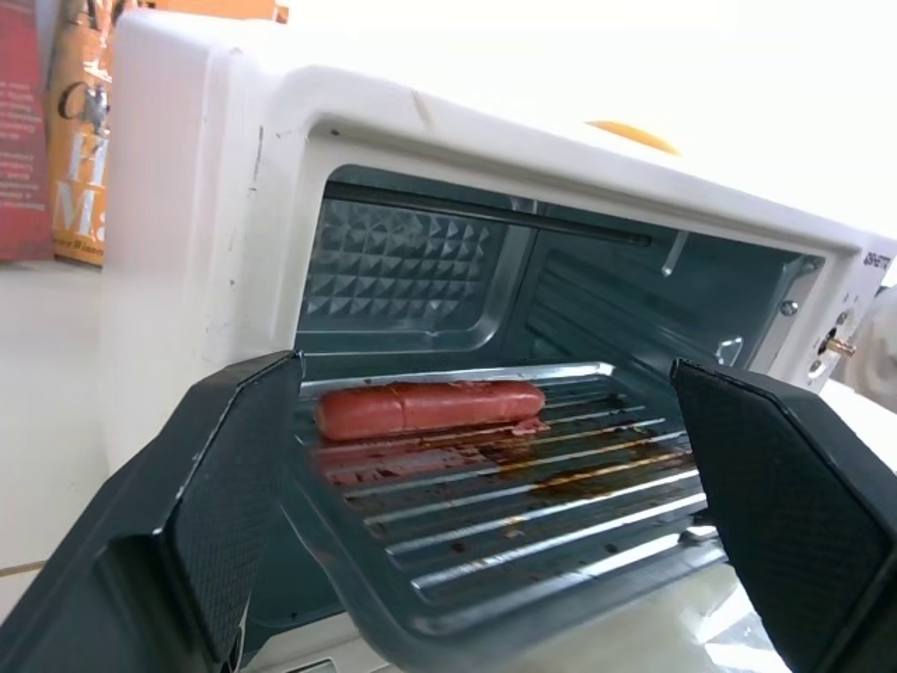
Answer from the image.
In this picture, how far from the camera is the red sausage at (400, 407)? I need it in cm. 24.3
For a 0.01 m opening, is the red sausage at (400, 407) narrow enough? No.
